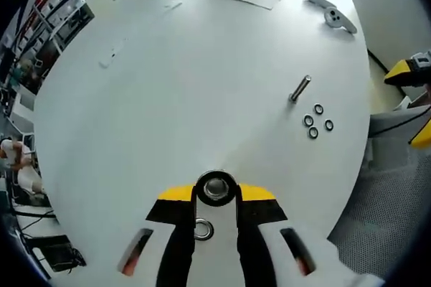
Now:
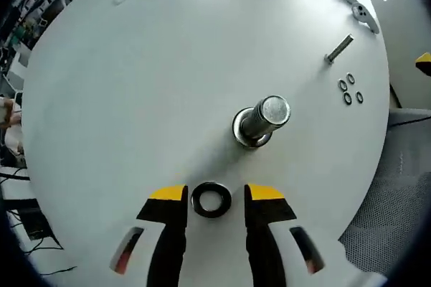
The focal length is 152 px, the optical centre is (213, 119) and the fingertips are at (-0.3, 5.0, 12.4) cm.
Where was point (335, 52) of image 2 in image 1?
[297, 93]
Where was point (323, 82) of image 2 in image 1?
[287, 122]
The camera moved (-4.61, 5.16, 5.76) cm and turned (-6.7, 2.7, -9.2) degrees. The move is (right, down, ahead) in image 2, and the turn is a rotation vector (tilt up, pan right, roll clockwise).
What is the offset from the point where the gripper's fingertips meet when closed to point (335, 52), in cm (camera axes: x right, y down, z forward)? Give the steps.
Match in image 1: (297, 93)
Lens distortion: too large to triangulate
Estimated depth: about 14.2 cm
Right of the camera: about 16.7 cm
Down from the camera: about -9.1 cm
Offset = (right, down, depth) - fingertips = (16.7, -9.1, 14.2) - (-0.3, 5.0, 12.4) = (17.0, -14.1, 1.8) cm
Between the fingers? no
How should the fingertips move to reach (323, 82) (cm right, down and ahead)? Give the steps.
Match in image 1: (287, 122)
Lens distortion: too large to triangulate
Estimated depth: about 15.6 cm
Right of the camera: about 14.2 cm
Down from the camera: about -4.8 cm
Offset = (right, down, depth) - fingertips = (14.2, -4.8, 15.6) - (-0.3, 5.0, 12.4) = (14.5, -9.8, 3.2) cm
Between the fingers? no
